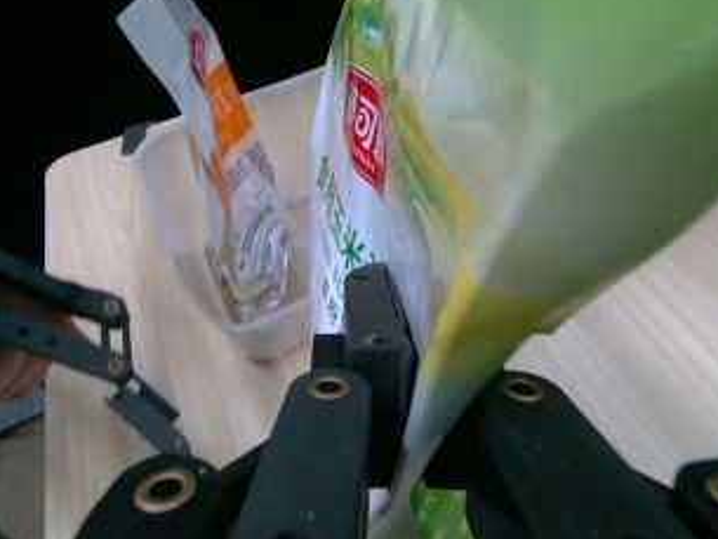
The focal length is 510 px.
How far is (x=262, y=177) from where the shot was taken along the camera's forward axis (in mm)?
300

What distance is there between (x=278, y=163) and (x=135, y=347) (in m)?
0.166

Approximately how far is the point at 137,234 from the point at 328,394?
14.81 inches

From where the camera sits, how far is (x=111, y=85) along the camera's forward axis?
0.892 meters

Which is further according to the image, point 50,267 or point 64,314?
point 50,267

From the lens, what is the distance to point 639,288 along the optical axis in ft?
1.044

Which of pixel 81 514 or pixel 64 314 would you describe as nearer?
pixel 64 314

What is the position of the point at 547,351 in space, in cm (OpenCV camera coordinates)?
(10.9, 4.8, 29.9)

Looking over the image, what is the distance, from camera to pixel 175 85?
19.4 centimetres

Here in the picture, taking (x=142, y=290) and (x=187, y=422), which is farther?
(x=142, y=290)

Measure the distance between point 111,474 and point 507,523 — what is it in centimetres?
27.8

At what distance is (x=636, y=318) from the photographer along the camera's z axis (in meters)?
0.305

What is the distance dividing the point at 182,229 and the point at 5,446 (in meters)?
0.242

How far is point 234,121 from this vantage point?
28.6 cm

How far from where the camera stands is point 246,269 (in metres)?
0.276

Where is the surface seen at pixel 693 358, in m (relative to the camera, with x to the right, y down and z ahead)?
(0.183, 0.049, 0.285)

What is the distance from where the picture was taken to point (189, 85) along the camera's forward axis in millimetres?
202
